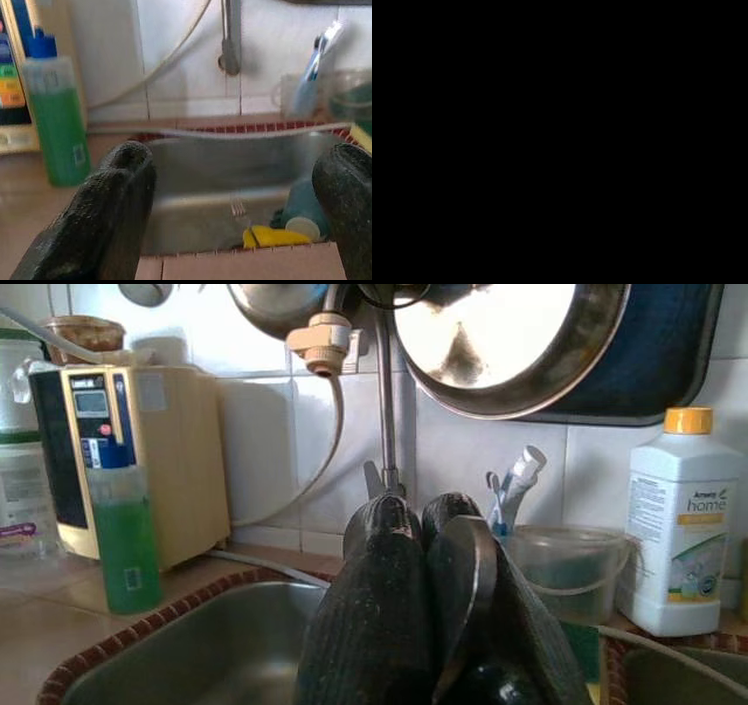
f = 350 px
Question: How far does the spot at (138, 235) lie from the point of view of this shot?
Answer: 8.6 cm

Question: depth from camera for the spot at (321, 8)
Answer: 63.2 cm

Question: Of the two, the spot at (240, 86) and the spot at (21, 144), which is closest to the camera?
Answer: the spot at (21, 144)

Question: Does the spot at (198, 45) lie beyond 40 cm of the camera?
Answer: yes

